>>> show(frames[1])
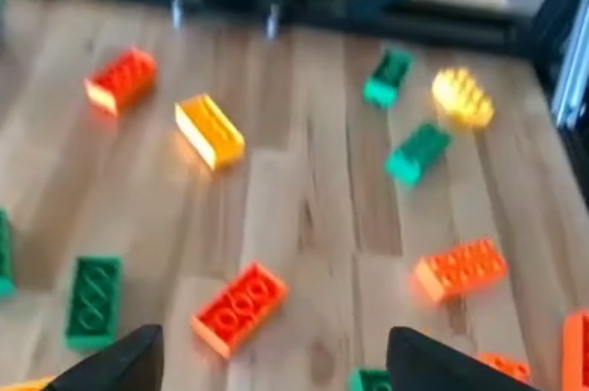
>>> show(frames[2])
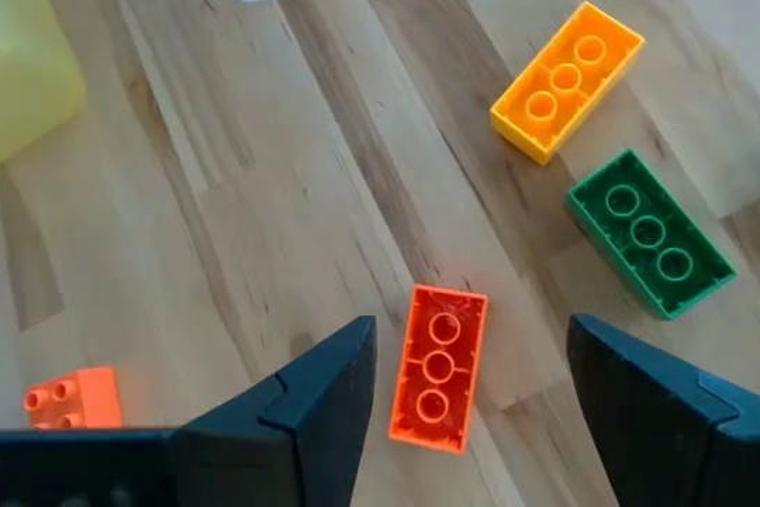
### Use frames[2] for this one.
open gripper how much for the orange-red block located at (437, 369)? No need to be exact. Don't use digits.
Three centimetres.

